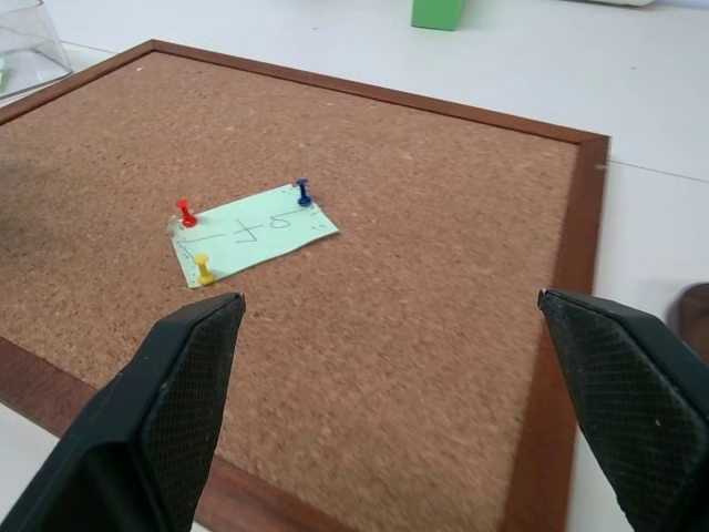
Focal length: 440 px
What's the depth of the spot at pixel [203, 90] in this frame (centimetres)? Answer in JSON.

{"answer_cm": 33.5}

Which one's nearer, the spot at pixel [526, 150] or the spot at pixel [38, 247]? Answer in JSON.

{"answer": "spot at pixel [38, 247]"}

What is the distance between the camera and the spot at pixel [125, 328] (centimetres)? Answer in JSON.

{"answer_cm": 18.2}

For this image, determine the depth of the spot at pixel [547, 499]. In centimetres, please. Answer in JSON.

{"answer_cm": 13.6}

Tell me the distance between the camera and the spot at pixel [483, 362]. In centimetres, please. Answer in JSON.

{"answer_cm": 17.1}

